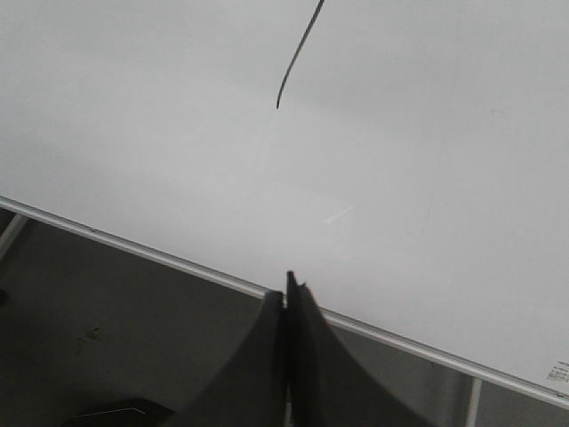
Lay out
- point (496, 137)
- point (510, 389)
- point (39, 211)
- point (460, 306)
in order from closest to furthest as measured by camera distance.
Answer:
point (496, 137), point (460, 306), point (510, 389), point (39, 211)

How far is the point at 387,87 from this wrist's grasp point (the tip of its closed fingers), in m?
0.263

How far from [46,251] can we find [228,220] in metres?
0.994

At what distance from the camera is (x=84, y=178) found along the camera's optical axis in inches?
19.32

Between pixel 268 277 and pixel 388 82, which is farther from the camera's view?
pixel 268 277

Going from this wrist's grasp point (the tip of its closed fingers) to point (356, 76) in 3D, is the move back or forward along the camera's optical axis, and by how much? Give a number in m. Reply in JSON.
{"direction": "forward", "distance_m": 0.224}

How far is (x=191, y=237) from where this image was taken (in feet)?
1.584

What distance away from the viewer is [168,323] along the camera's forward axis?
115.3 centimetres

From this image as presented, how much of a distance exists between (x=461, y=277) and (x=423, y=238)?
51 millimetres

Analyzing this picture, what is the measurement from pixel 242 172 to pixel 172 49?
12.4 cm

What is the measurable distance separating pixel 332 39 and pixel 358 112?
2.35 inches

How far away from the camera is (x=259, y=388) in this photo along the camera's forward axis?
0.232ft

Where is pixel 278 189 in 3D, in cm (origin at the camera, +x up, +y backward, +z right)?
(1.3, -41.5, -0.3)

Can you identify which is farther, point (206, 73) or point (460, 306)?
point (460, 306)

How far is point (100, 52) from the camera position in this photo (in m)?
0.407

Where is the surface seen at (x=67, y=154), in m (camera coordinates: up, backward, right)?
(0.054, -0.483, -0.235)

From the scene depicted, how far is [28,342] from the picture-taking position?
1136 millimetres

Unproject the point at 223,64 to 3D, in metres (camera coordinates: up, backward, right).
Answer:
(0.117, -0.370, -0.049)

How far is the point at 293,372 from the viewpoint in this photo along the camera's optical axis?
89 mm

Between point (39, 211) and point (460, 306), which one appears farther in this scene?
point (39, 211)

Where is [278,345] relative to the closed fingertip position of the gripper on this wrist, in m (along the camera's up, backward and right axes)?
(0.004, 0.031, -0.004)

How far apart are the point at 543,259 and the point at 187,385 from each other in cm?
94.5

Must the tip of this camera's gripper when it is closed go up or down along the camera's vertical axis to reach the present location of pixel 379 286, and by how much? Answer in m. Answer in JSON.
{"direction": "down", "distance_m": 0.051}

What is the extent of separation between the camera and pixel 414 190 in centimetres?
37.0

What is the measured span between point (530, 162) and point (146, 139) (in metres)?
0.339

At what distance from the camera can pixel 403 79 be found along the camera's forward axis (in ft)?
1.082

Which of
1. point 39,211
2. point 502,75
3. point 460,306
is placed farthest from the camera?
point 39,211
